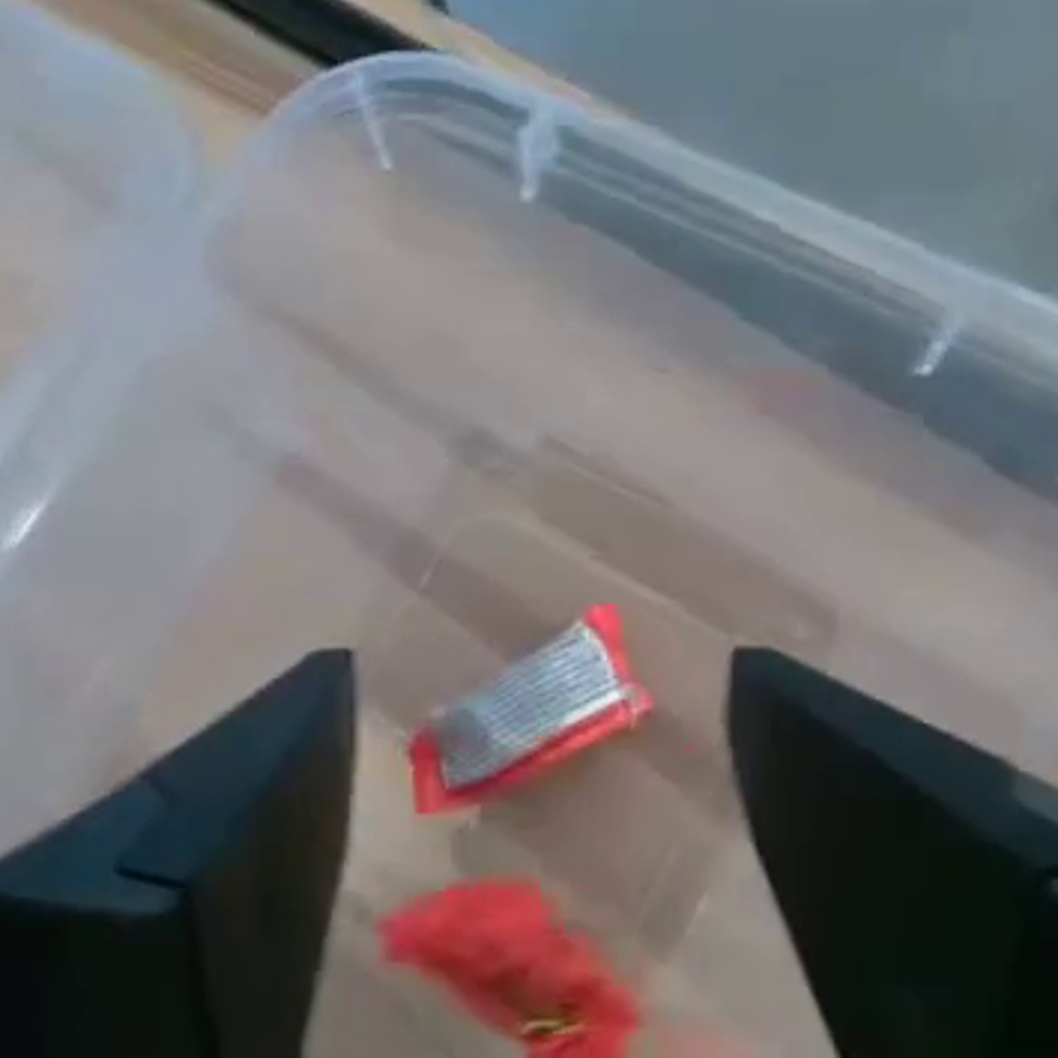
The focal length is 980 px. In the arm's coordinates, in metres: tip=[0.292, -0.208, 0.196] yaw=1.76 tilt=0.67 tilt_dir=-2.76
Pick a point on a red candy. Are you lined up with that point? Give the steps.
Red candy: at (491, 954)
Spot straight below the gripper: (597, 775)
Offset right in the picture: about -0.032 m
Offset up in the picture: about -0.052 m
Picture right, in the arm's axes = (cos(yaw), sin(yaw)) = (cos(1.76), sin(1.76)) = (-0.188, 0.982)
Picture up, in the arm's axes = (-sin(yaw), cos(yaw)) = (-0.982, -0.188)
Move = offset right * picture right + offset up * picture up = -0.032 * (-0.188, 0.982) + (-0.052) * (-0.982, -0.188) = (0.057, -0.022) m
Target = tip + move = (0.292, -0.208) + (0.057, -0.022) = (0.349, -0.230) m
Distance to move = sqrt(0.057^2 + (-0.022)^2) = 0.061 m
Lined up (within 0.02 m)? 0.061 >= 0.02, so no
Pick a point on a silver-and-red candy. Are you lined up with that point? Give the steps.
Silver-and-red candy: at (530, 709)
Spot straight below the gripper: (597, 775)
Offset right in the picture: about -0.021 m
Offset up in the picture: about 0.020 m
Picture right, in the arm's axes = (cos(yaw), sin(yaw)) = (cos(1.76), sin(1.76)) = (-0.188, 0.982)
Picture up, in the arm's axes = (-sin(yaw), cos(yaw)) = (-0.982, -0.188)
Move = offset right * picture right + offset up * picture up = -0.021 * (-0.188, 0.982) + 0.020 * (-0.982, -0.188) = (-0.016, -0.024) m
Target = tip + move = (0.292, -0.208) + (-0.016, -0.024) = (0.276, -0.232) m
Distance to move = sqrt((-0.016)^2 + (-0.024)^2) = 0.029 m
Lined up (within 0.02 m)? 0.029 >= 0.02, so no
